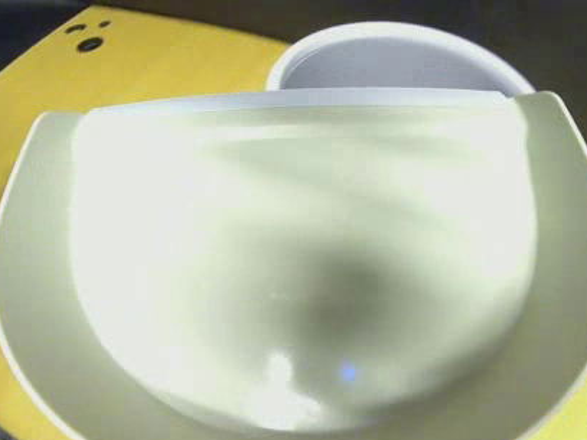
1. Find the depth of the pale grey dustpan at (310, 270).
1: 9.1 cm
2: 55.4 cm
3: 30.4 cm
4: 16.7 cm
4
2. Can you estimate how far the pale grey dustpan at (310, 270) is from the spot at (276, 162)?
1: 4.7 cm
2: 2.9 cm
1
3. If I'm looking through this camera, how far away is the spot at (276, 162)?
1: 10.9 cm
2: 17.1 cm
2
4. Between the spot at (377, 107) and the spot at (456, 434), which is at greater depth?
1: the spot at (456, 434)
2: the spot at (377, 107)
2
5. Compute the depth of the spot at (348, 349) in camera coordinates.
1: 9.5 cm
2: 15.5 cm
2
